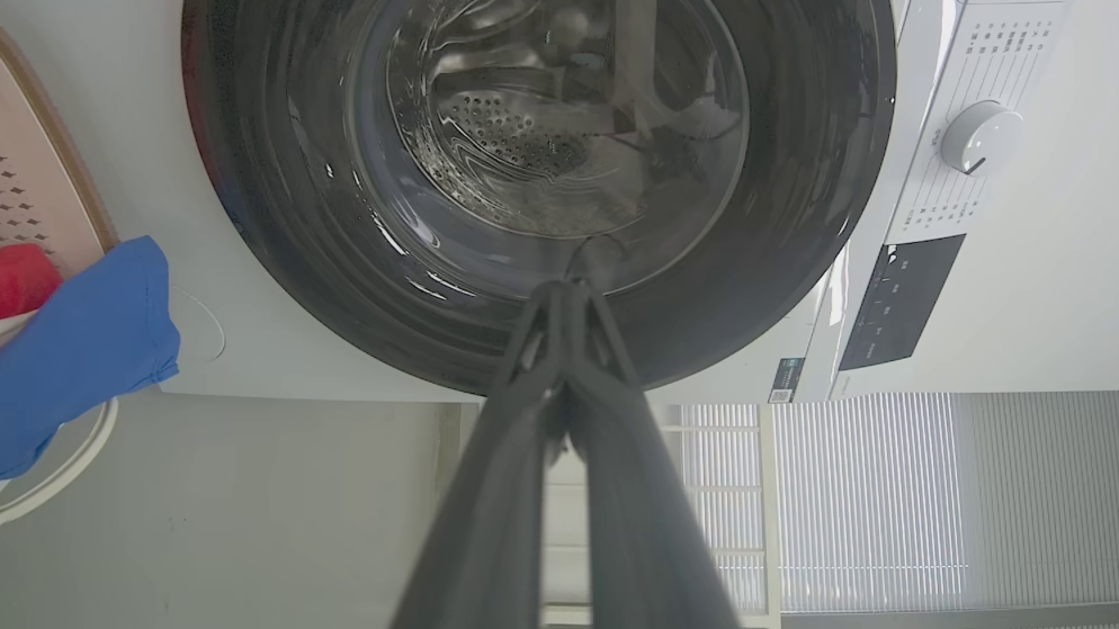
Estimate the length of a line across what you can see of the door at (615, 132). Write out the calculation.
Actual size ~ 47.8 cm
Opposite edges: (195, 132), (886, 132)
Size in the image = 886 - 195 = 691 px
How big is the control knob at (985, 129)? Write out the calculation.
Actual size ~ 5.6 cm
Opposite edges: (961, 171), (1000, 104)
Size in the image = sqrt((1000 - 961)**2 + (171 - 104)**2) = 78 px
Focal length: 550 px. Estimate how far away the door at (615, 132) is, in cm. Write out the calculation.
Depth = focal length * actual size / size in the image = 550 * 47.8 / 691 = 38.0 cm
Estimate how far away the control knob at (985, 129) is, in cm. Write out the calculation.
Depth = focal length * actual size / size in the image = 550 * 5.6 / 78 = 39.5 cm
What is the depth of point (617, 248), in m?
0.495
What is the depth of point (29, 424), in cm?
33.5
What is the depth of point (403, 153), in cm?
46.2
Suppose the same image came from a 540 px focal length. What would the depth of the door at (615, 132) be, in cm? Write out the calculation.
Depth = focal length * actual size / size in the image = 540 * 47.8 / 691 = 37.4 cm
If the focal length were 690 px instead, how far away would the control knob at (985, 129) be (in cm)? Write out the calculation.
Depth = focal length * actual size / size in the image = 690 * 5.6 / 78 = 49.5 cm
